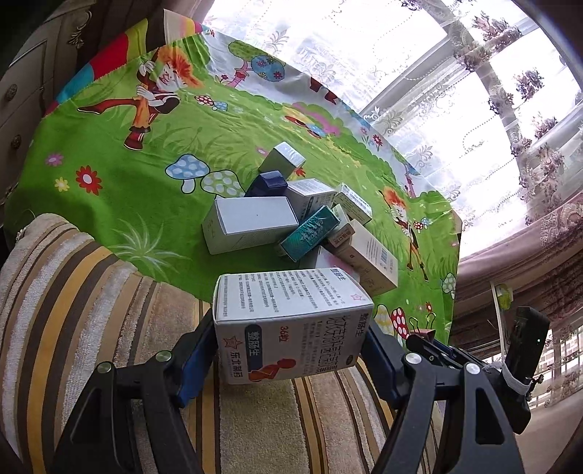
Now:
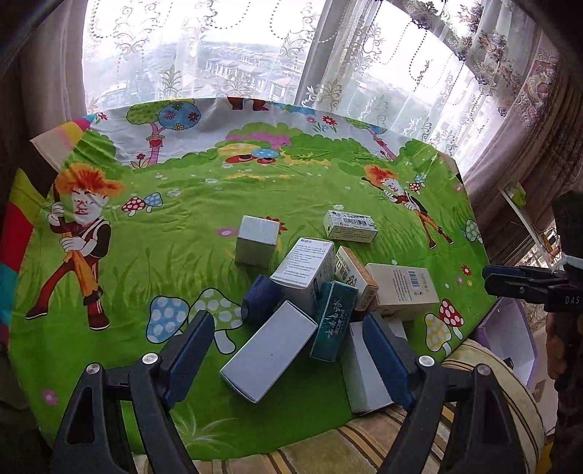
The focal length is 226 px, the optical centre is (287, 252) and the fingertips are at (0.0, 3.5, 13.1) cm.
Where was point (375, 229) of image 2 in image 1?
[370, 217]
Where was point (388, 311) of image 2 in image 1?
[353, 260]
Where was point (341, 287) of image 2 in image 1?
[329, 212]
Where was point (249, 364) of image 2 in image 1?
[238, 210]
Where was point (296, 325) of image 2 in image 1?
[284, 213]
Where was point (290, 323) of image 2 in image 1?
[281, 208]
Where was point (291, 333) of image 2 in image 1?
[278, 214]
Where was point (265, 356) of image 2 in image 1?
[252, 213]
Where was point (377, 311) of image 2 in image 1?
[345, 252]
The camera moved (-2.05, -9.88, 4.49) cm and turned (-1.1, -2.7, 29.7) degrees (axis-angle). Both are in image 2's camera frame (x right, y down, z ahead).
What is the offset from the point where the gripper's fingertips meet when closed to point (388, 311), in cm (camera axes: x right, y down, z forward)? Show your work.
In image 1: (353, 260)
Lens distortion: too large to triangulate
Depth ≈ 20.8 cm
Right of the camera ≈ 10.3 cm
Down from the camera ≈ 6.1 cm
Offset = (right, down, depth) − fingertips = (10.3, 6.1, 20.8) − (0.0, 3.5, 13.1) = (10.3, 2.6, 7.7) cm
Is that point where the fingertips would close? no
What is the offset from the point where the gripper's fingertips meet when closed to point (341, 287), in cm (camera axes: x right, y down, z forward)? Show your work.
In image 1: (329, 212)
Lens distortion: small
Without the rotation = (329, 212) rotated by (1.1, 2.7, -29.7) degrees = (313, 189)
Parallax in y = 189 − 287 = -98 px
Pixels from centre = 189 − 252 = -63 px
Depth = (focal length × move down − pixels from centre × move ahead) ÷ parallax = (226 × (-9.88) − (-63) × 4.49) ÷ (-98) = (-2232.88 − (-282.87)) ÷ (-98) = -1950.01 ÷ (-98) = 19.9 cm
Right of the camera ≈ 5.0 cm
Down from the camera ≈ 3.2 cm
Offset = (right, down, depth) − fingertips = (5.0, 3.2, 19.9) − (0.0, 3.5, 13.1) = (5.0, -0.3, 6.8) cm
Is that point where the fingertips would close? no
